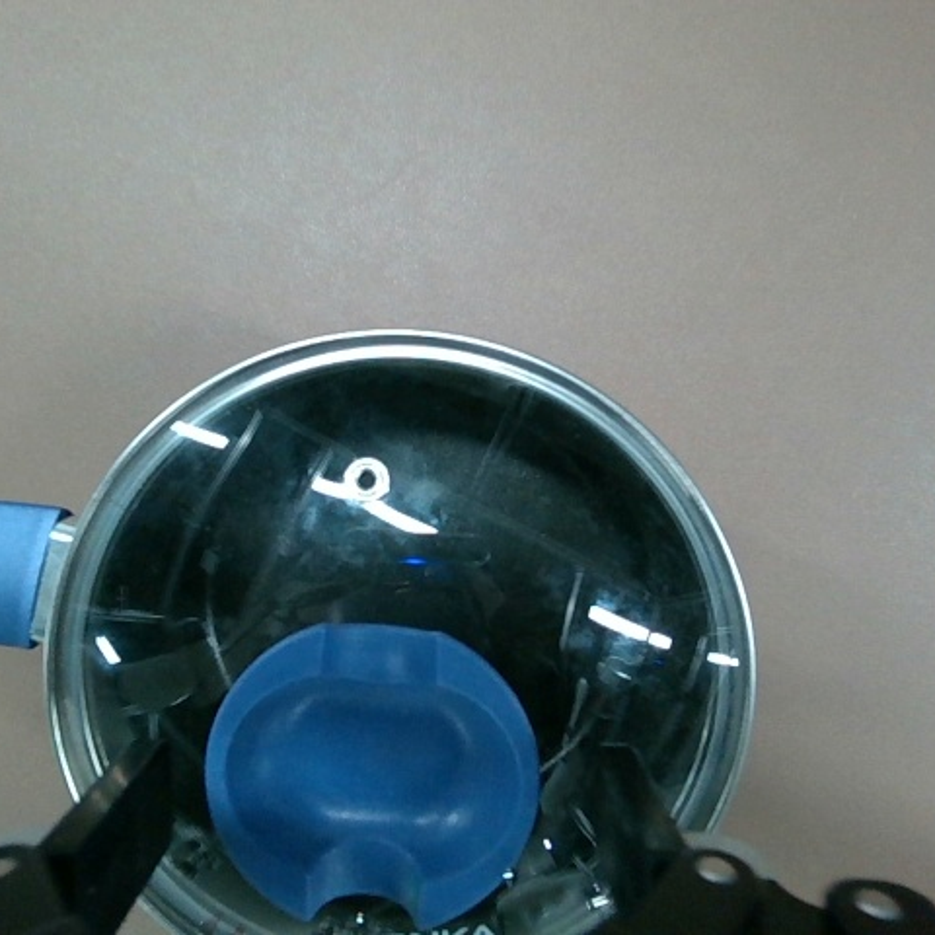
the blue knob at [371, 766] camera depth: 13.9cm
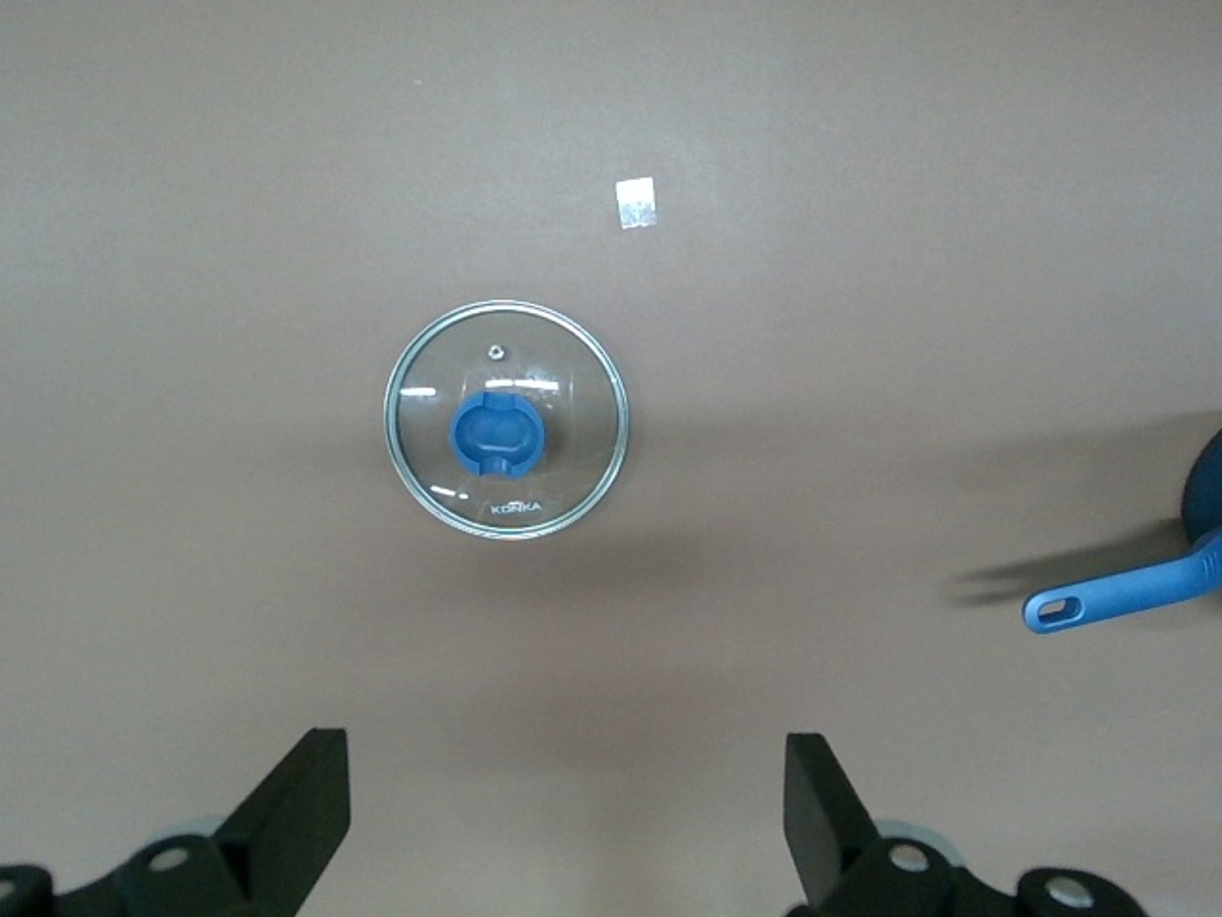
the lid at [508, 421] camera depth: 47.5cm
